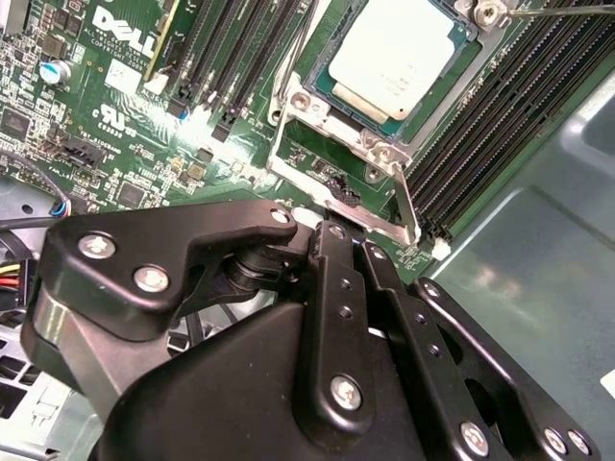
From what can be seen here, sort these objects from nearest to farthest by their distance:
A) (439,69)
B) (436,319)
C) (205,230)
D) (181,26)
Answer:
(205,230)
(436,319)
(181,26)
(439,69)

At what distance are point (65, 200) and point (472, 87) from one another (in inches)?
7.66

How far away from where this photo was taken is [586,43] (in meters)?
0.163

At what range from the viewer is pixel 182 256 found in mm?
79

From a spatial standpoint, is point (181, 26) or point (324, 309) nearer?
point (324, 309)

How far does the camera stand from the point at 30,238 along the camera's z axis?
215mm

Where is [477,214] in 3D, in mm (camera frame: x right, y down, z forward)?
(92, -7, 204)

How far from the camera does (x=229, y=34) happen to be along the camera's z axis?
15.7 centimetres

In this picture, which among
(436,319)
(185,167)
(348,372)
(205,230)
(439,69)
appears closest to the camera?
(348,372)

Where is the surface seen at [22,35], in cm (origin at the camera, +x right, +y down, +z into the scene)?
(-11.8, -8.1, 15.7)

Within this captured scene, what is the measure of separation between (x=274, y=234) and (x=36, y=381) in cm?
15.9

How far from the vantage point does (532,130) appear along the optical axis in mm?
181

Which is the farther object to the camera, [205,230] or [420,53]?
[420,53]

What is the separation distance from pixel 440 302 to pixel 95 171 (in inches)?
6.70

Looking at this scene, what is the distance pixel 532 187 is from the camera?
0.184 meters

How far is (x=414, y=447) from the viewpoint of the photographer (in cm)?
6.8

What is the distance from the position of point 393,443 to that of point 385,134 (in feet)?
0.458

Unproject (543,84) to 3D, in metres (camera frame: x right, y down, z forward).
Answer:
(0.108, -0.065, 0.171)

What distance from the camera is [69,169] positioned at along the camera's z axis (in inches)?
7.34

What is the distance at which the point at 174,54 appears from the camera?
0.493ft

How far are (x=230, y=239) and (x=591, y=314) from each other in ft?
0.425

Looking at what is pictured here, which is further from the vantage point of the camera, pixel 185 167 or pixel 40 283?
pixel 185 167
